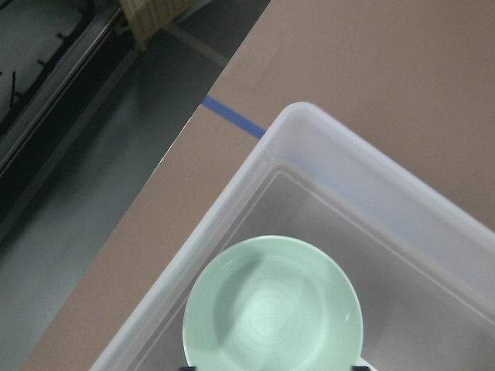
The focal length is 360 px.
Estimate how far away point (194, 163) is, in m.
0.320
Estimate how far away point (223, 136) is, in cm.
32.7
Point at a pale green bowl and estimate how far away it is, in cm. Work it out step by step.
Pixel: (271, 308)
Edges: (186, 302), (359, 302)
Size in pixels = 359 - 186 = 173 px
Real size ≈ 12.8 cm
Distance = focal length * real size / size in pixels = 360 * 12.8 / 173 = 26.6 cm
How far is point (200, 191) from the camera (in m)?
0.315
